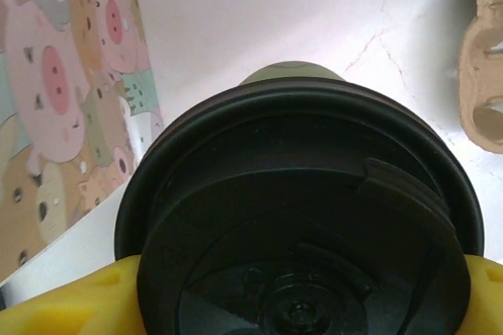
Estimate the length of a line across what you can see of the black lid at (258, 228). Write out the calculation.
True size ≈ 8.6 cm
Opposite edges: (116, 228), (481, 228)
Size in pixels = 481 - 116 = 365 px
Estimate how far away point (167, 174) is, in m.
0.087
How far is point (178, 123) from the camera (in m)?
0.084
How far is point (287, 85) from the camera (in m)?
0.083
